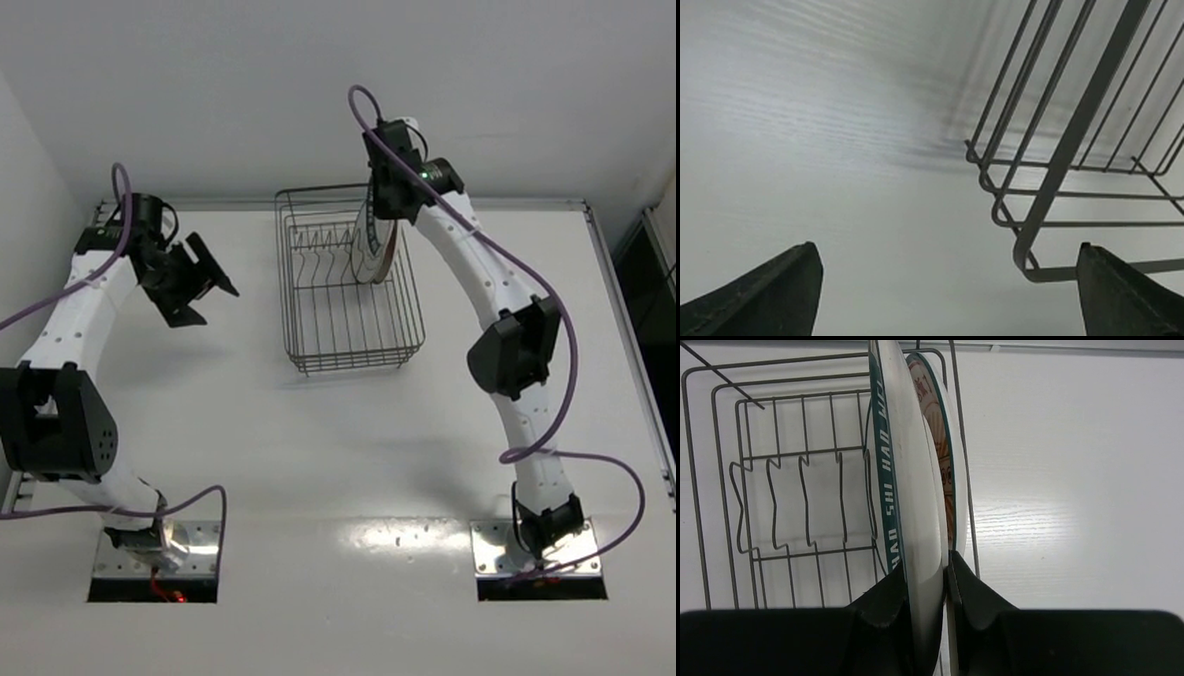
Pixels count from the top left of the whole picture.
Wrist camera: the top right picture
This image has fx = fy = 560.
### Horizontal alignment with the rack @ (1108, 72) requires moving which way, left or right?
Right.

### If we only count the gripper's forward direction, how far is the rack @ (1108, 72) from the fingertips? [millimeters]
Around 104mm.

